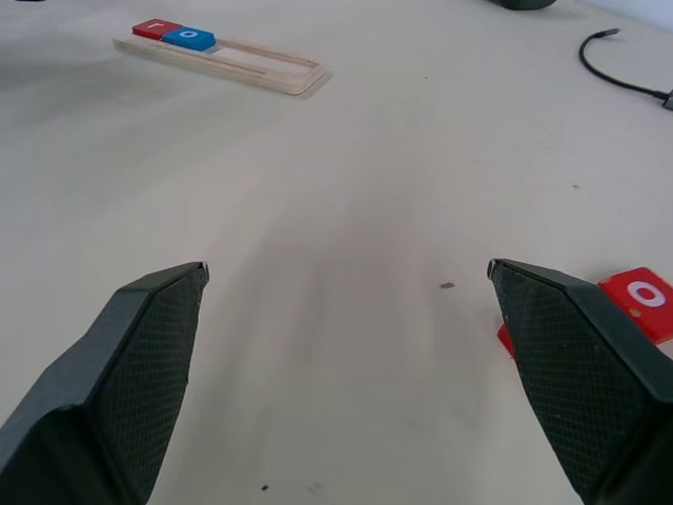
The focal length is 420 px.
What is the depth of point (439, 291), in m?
0.180
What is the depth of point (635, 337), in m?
0.065
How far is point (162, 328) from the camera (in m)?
0.076
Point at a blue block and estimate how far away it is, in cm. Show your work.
Location: (195, 39)
Opposite edges: (169, 32), (215, 44)
Apparent span = √((215 - 169)² + (44 - 32)²) = 48 px
Physical span ≈ 3.7 cm
Distance = focal length · physical span / apparent span = 420 · 3.7 / 48 = 32.4 cm
